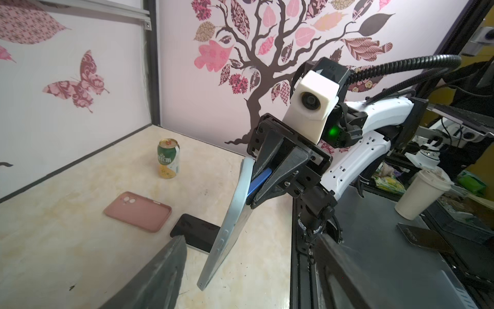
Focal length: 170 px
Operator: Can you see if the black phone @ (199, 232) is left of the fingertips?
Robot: yes
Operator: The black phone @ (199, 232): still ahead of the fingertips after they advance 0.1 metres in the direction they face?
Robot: yes
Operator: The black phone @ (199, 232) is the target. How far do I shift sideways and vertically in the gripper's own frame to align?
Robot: left: 0.128 metres, down: 0.299 metres
